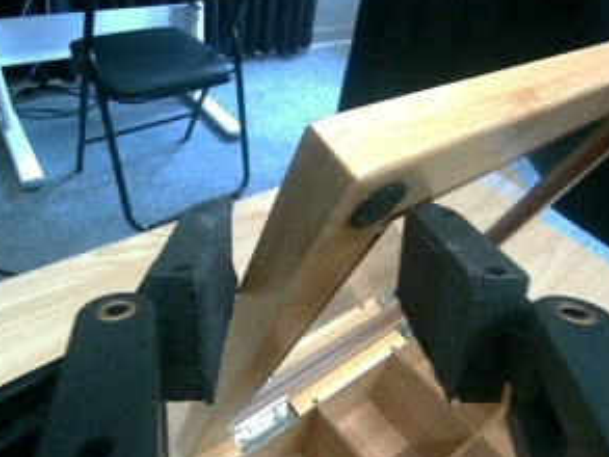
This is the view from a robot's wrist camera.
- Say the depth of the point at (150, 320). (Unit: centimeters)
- Approximately 6.7 cm.
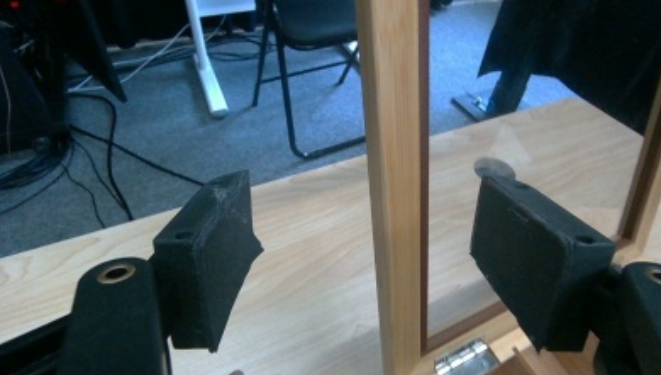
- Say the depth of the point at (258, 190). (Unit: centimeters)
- Approximately 40.7 cm.
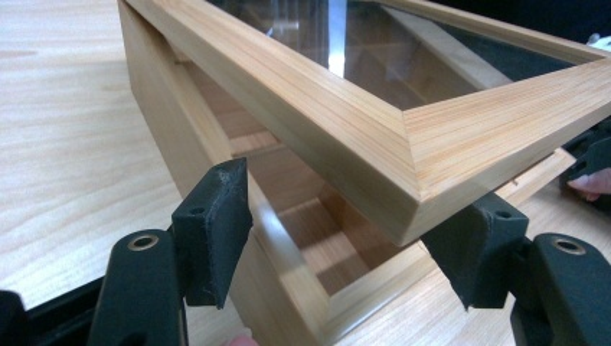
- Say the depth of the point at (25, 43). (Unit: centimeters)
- Approximately 24.7 cm.
